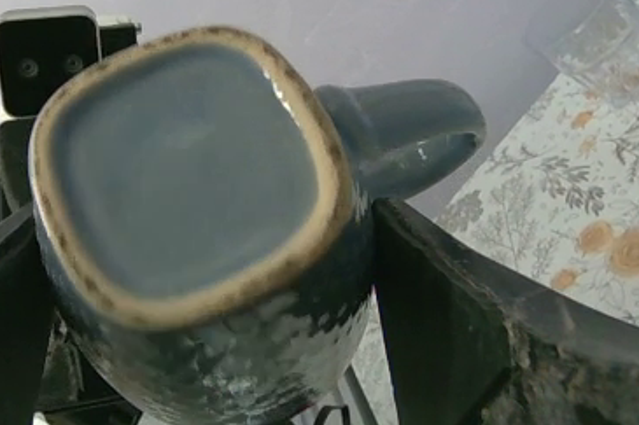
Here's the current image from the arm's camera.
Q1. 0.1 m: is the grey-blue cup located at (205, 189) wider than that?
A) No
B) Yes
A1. A)

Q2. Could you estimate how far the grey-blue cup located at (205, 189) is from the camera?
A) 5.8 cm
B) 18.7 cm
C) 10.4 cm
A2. C)

